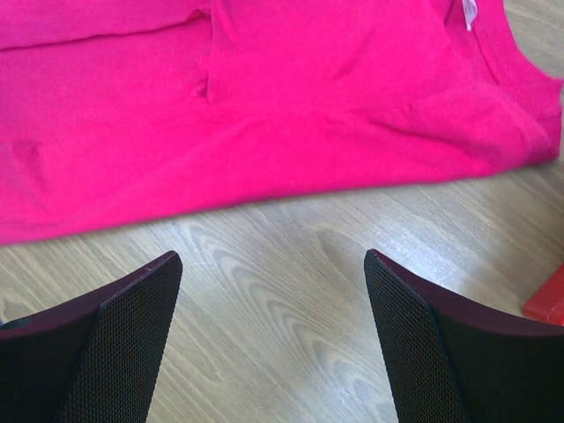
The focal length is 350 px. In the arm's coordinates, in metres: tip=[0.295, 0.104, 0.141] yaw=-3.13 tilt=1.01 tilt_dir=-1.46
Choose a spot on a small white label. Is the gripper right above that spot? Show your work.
Small white label: at (469, 18)
Where the gripper would land: (302, 258)
Gap right in the image ≈ 0.134 m
Gap up in the image ≈ 0.181 m
Image right, in the arm's axes = (cos(yaw), sin(yaw)) = (cos(-3.13), sin(-3.13)) = (-1.000, -0.012)
Image up, in the arm's axes = (-sin(yaw), cos(yaw)) = (0.012, -1.000)
Move = gap right · image right + gap up · image up = 0.134 · (-1.000, -0.012) + 0.181 · (0.012, -1.000) = (-0.132, -0.183) m
Goal = tip + move = (0.295, 0.104) + (-0.132, -0.183) = (0.163, -0.079) m
Distance to move = √((-0.132)² + (-0.183)²) = 0.226 m
Lined up (within 0.02 m)? 0.226 ≥ 0.02, so no
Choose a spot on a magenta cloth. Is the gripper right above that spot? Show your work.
Magenta cloth: at (147, 109)
Where the gripper would land: (302, 258)
Gap right in the image ≈ -0.135 m
Gap up in the image ≈ 0.134 m
Image right, in the arm's axes = (cos(yaw), sin(yaw)) = (cos(-3.13), sin(-3.13)) = (-1.000, -0.012)
Image up, in the arm's axes = (-sin(yaw), cos(yaw)) = (0.012, -1.000)
Move = gap right · image right + gap up · image up = -0.135 · (-1.000, -0.012) + 0.134 · (0.012, -1.000) = (0.137, -0.132) m
Goal = tip + move = (0.295, 0.104) + (0.137, -0.132) = (0.432, -0.028) m
Distance to move = √(0.137² + (-0.132)²) = 0.190 m
Lined up (within 0.02 m)? 0.190 ≥ 0.02, so no
